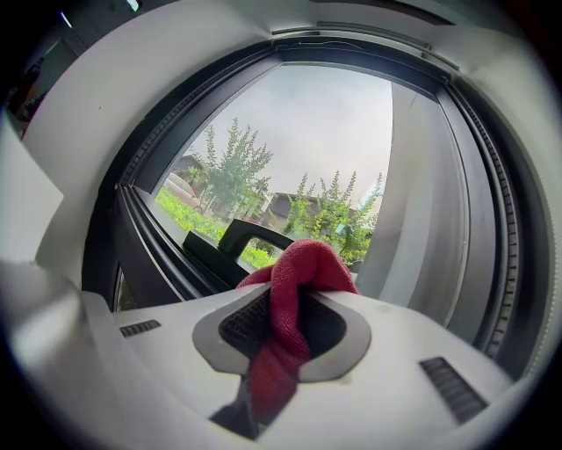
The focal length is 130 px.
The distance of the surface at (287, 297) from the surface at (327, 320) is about 3.1 cm.
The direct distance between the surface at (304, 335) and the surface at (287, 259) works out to 6.0 cm.
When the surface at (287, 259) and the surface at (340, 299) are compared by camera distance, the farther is the surface at (287, 259).
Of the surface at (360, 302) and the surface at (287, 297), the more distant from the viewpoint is the surface at (287, 297).
